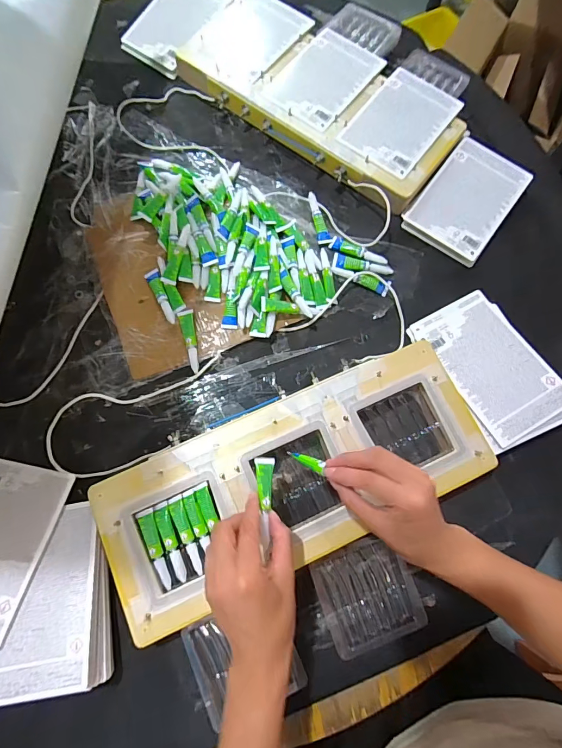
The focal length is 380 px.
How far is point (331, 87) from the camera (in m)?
0.561
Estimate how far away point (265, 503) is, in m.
0.365
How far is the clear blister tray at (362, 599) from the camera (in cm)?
41.8
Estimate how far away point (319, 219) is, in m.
0.533
